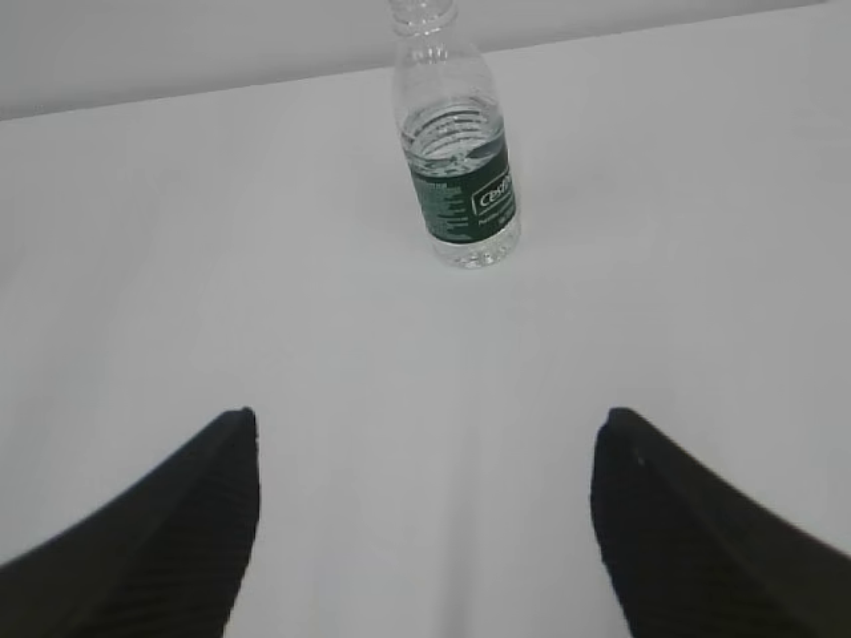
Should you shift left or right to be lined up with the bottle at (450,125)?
The answer is right.

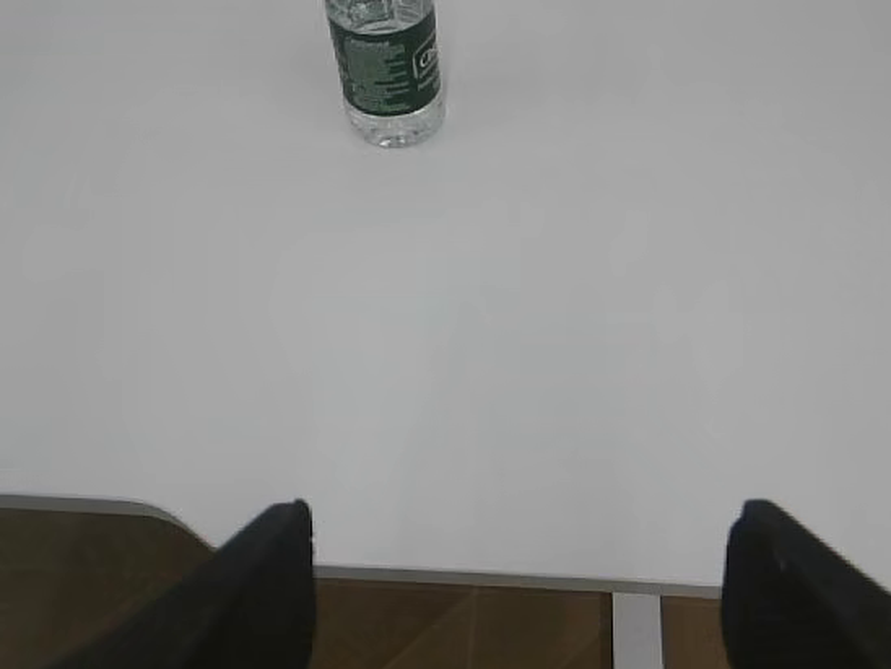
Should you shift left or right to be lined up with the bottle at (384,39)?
The answer is left.

